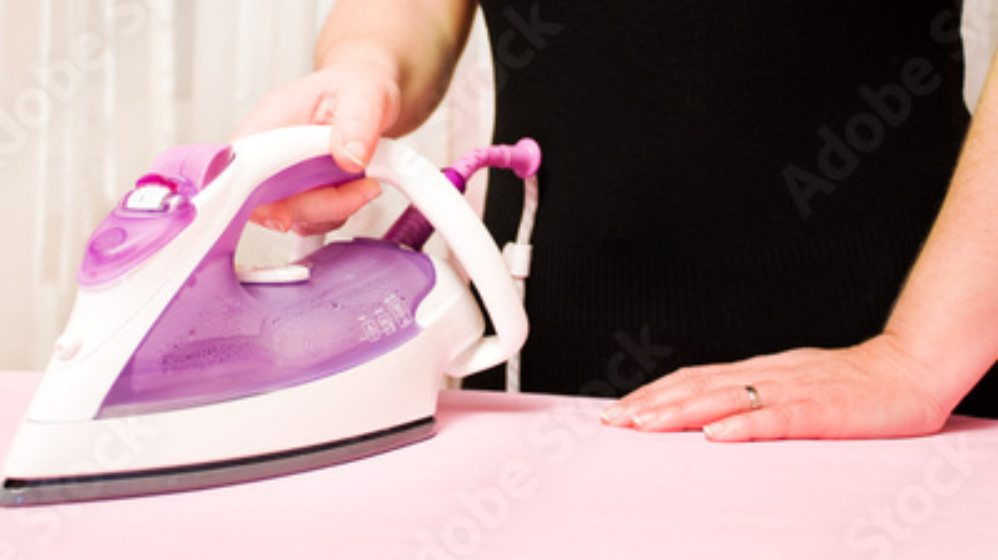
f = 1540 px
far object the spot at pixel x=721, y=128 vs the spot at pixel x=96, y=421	spot at pixel x=721, y=128
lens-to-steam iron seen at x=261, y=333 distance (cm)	79.0
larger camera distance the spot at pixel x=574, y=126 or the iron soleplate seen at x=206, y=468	spot at pixel x=574, y=126
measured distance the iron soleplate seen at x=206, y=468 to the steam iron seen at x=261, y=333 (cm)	8.0
